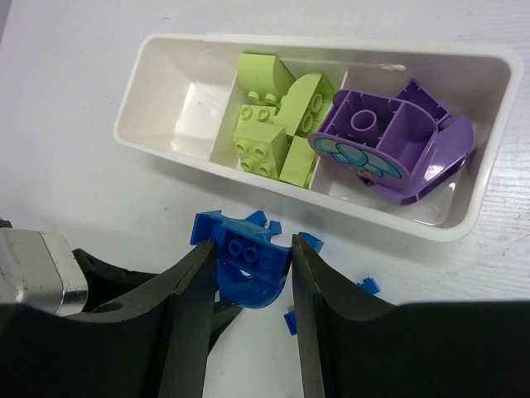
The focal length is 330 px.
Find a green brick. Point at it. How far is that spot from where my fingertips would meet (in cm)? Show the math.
Where the fingertips would meet: at (254, 243), depth ≈ 14.9 cm
Green brick: at (262, 147), depth ≈ 21.5 cm
Ahead = object depth - fingertip depth = 21.5 - 14.9 = 6.6 cm
Right of the fingertips ≈ 0.2 cm
Down from the fingertips ≈ -5.5 cm
Straight-line distance = √(ahead² + right² + down²) = √(6.6² + 0.2² + (-5.5)²) = 8.6 cm
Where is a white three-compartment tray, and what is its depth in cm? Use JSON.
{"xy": [185, 97], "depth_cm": 32.3}
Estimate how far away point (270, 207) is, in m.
0.266
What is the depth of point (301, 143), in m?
0.220
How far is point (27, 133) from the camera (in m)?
0.463
